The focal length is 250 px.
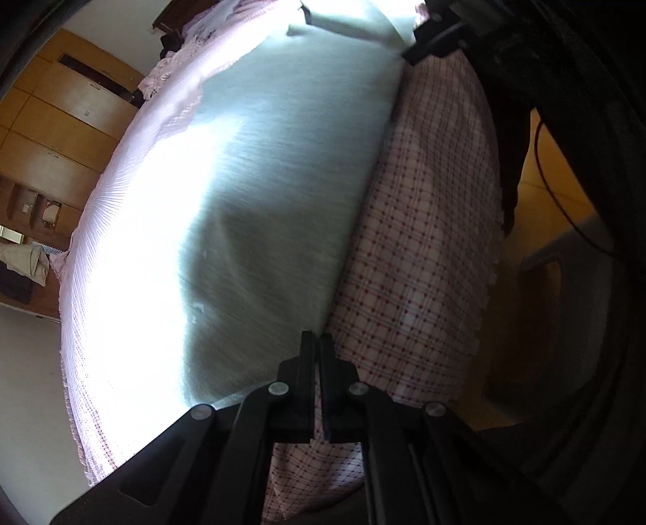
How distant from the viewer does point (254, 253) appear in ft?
0.422

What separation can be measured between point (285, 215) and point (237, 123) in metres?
0.115

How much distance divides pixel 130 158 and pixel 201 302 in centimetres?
55.4

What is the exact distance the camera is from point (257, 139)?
15.4 centimetres

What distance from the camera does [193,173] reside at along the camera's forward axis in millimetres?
183

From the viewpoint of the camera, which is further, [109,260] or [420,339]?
[109,260]

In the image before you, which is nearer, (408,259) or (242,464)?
(242,464)

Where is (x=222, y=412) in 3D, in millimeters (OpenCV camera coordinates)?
(-29, 44, 69)

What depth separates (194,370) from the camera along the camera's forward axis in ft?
0.415

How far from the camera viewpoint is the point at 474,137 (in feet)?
0.425

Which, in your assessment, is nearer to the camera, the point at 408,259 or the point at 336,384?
the point at 336,384

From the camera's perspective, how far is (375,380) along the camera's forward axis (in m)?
0.107

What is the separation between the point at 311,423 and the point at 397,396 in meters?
0.060

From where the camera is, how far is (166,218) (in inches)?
7.32

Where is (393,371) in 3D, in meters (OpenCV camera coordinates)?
(0.039, 0.044, 0.108)

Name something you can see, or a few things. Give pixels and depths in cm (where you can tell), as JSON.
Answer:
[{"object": "black cable", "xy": [578, 232]}, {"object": "pink checked cover", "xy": [424, 250], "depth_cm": 11.2}]

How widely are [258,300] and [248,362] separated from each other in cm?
3.2

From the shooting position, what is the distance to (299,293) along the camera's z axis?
118mm
